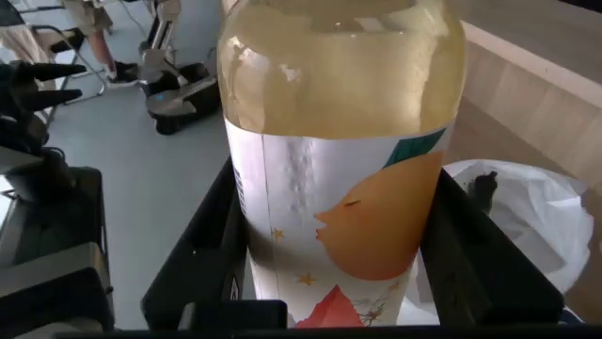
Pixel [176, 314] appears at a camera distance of 64 millimeters.
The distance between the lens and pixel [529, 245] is 440 millimeters.
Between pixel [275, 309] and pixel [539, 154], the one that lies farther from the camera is pixel [539, 154].
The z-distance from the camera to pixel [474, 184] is 461 millimeters.
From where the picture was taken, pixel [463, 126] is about 718 millimeters away.
